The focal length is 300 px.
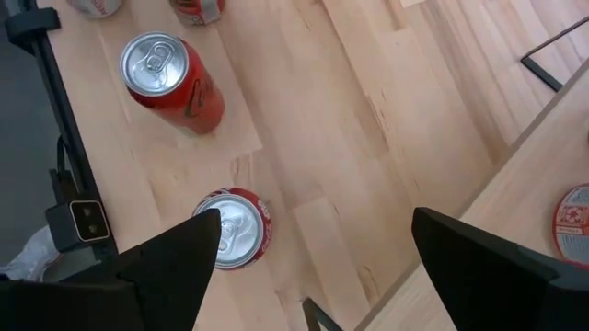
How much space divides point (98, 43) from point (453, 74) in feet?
1.45

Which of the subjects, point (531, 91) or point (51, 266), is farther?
point (51, 266)

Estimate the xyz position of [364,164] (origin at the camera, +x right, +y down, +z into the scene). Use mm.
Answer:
(87, -4, 353)

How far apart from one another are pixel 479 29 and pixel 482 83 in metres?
0.07

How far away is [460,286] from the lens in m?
0.08

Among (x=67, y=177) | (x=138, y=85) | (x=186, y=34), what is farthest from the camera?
(x=186, y=34)

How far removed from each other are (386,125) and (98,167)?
0.34m

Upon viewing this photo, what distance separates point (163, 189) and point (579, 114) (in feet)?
1.26

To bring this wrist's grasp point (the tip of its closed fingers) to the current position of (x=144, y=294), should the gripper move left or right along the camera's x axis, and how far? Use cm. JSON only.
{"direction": "left", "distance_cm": 4.1}

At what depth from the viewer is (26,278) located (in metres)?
1.02

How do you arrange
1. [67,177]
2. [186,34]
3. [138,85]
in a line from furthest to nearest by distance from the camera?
[186,34]
[67,177]
[138,85]

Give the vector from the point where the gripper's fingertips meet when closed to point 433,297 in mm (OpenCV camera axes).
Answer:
(82, 67, 85)

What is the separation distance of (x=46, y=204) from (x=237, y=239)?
129.0cm

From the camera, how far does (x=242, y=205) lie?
22.3cm

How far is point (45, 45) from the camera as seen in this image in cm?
36.3

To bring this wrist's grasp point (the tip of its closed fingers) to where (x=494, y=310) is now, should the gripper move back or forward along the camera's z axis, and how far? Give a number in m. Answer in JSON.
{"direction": "back", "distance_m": 0.040}

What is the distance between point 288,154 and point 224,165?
0.251 feet

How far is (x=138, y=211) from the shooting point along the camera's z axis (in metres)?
0.34

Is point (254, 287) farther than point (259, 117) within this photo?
No

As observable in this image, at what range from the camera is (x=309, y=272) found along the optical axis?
336 millimetres

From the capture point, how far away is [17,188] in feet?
3.75

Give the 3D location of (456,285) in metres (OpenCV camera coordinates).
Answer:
(0.046, 0.033, 0.083)

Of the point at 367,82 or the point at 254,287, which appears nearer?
the point at 254,287

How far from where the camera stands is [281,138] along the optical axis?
1.164 feet

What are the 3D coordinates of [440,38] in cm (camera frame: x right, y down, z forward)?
(18.9, -16.5, 37.6)

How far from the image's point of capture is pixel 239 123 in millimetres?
356

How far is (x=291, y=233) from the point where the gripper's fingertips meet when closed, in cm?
23.9
